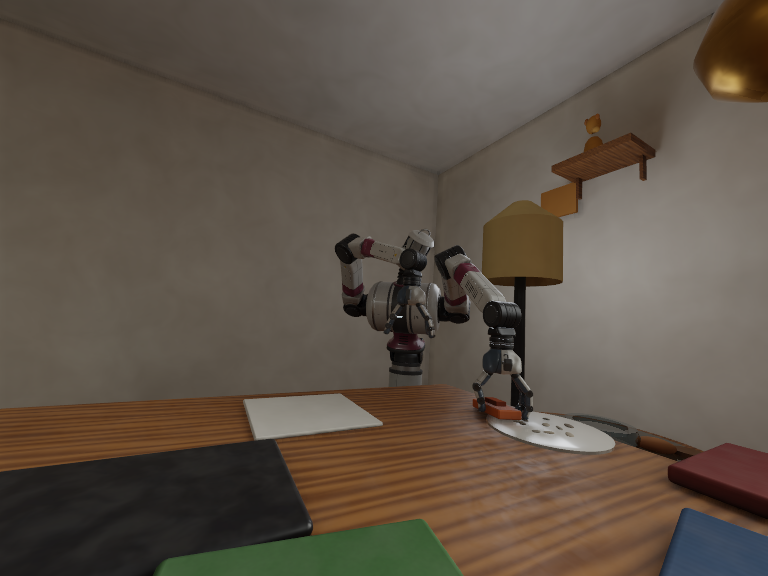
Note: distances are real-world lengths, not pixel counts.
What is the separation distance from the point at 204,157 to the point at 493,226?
265.6cm

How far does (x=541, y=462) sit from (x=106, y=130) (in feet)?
11.713

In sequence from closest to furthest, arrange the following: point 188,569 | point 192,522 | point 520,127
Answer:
point 188,569, point 192,522, point 520,127

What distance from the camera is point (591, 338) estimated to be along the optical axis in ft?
7.447

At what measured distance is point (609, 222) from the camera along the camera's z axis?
2.247 m

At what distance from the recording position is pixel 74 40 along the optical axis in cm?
238.0

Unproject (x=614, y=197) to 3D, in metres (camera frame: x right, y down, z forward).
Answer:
(1.686, -0.662, 2.235)

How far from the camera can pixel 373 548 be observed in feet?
0.891

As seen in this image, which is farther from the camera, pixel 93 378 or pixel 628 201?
pixel 93 378

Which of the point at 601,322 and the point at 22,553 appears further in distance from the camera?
the point at 601,322

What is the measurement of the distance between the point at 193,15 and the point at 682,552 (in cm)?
322.7

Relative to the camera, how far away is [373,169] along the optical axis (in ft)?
12.053

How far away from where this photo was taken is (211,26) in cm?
218.3

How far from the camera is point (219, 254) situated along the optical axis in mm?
2832

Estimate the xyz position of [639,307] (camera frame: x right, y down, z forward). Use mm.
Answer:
(1700, 130, 2033)

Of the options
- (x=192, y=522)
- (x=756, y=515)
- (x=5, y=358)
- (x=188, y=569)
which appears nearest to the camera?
(x=188, y=569)

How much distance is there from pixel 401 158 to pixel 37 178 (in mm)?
3283

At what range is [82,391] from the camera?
91.85 inches

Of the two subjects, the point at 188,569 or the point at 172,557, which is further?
the point at 172,557

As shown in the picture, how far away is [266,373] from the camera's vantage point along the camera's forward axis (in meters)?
2.971

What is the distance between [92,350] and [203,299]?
2.738 ft

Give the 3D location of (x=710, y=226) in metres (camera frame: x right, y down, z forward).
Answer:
(1.898, -0.358, 1.777)

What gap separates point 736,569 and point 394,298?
1094 millimetres
